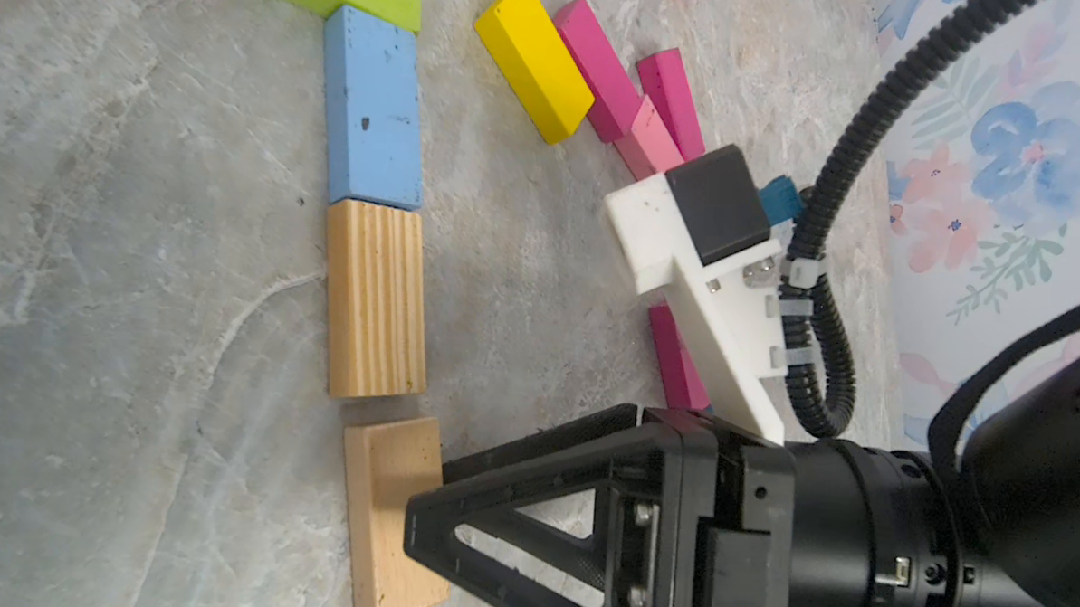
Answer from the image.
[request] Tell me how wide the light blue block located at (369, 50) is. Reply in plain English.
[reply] The true width of the light blue block located at (369, 50) is 0.030 metres.
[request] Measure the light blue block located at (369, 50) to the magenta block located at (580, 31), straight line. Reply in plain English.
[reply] The real-world distance between the light blue block located at (369, 50) and the magenta block located at (580, 31) is approximately 0.118 metres.
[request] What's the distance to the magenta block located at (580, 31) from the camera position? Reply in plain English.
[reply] The z-distance from the camera to the magenta block located at (580, 31) is 0.281 metres.
